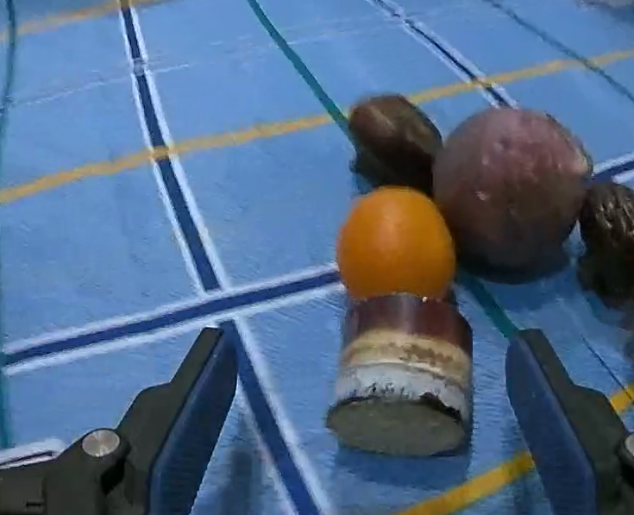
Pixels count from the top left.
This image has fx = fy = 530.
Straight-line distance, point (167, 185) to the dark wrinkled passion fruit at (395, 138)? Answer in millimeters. About 88 mm.
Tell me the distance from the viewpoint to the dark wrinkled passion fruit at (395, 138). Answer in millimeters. About 178 mm.
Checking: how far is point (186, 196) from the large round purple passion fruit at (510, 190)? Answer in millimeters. About 115 mm.
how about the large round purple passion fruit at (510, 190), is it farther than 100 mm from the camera Yep.
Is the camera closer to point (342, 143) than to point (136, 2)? Yep.
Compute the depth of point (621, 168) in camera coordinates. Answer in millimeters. About 196 mm.
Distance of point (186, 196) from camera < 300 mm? Yep.
